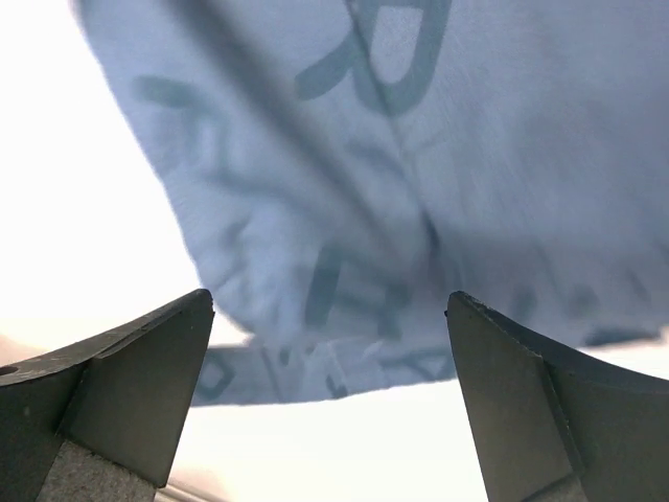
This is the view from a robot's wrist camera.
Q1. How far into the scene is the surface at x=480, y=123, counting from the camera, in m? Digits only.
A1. 0.161

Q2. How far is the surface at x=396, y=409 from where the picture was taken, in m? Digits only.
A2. 0.289

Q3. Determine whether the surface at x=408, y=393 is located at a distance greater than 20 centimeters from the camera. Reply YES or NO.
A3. YES

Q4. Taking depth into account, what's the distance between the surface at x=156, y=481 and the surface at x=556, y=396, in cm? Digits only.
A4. 10.0

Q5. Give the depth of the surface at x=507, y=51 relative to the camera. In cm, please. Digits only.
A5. 14.6

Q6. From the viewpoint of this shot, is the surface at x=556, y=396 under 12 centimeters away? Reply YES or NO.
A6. YES

